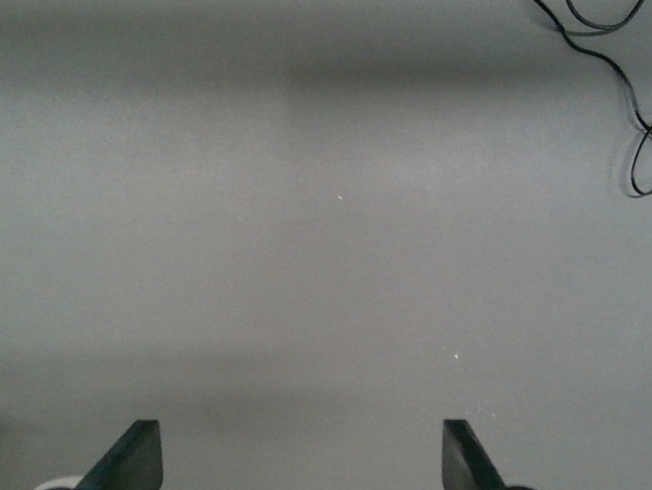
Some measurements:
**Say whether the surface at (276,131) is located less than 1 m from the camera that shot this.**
Yes.

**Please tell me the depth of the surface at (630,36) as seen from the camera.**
Approximately 0.532 m.

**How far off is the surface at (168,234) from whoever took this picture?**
Approximately 0.570 m.

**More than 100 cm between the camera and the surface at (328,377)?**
No.

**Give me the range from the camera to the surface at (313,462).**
Approximately 0.580 m.

